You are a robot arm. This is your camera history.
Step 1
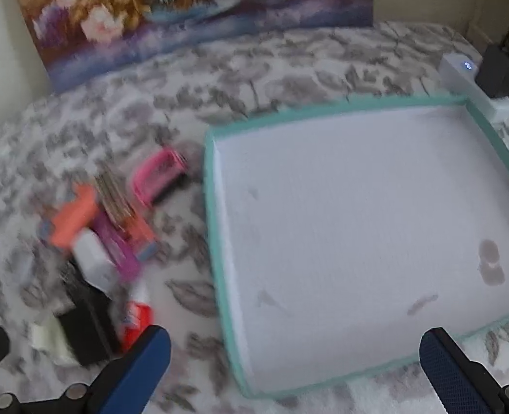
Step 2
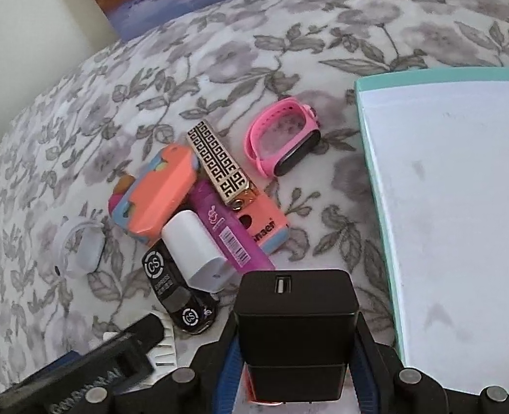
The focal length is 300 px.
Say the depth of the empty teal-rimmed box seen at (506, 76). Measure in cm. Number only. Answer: 15.5
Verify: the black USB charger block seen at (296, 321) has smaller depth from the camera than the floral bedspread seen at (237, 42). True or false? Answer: true
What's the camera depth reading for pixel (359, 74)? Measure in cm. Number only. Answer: 22.7
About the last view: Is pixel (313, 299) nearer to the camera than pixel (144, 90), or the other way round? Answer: pixel (313, 299)
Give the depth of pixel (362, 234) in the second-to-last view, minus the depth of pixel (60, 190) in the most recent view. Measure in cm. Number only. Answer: -10.0
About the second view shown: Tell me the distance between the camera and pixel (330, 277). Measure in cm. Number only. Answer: 10.9
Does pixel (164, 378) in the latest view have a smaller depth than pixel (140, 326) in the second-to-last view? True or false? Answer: true
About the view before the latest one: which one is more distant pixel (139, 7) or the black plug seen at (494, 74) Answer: pixel (139, 7)
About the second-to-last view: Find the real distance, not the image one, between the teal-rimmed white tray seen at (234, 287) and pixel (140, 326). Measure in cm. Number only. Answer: 8.1
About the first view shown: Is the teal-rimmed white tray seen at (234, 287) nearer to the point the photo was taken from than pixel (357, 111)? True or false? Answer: true
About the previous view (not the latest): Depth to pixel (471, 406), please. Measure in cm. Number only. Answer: 5.2
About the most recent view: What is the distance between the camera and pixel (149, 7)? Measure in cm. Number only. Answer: 37.7
